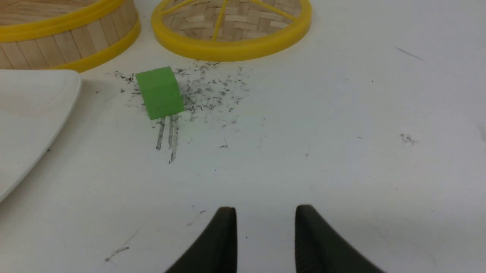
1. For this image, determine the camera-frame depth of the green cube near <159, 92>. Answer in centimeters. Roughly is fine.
32 centimeters.
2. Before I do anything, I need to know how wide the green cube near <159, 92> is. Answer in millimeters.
36 millimeters.
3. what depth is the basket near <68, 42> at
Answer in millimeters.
386 millimeters.
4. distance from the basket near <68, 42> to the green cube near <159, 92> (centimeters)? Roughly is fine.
15 centimeters.
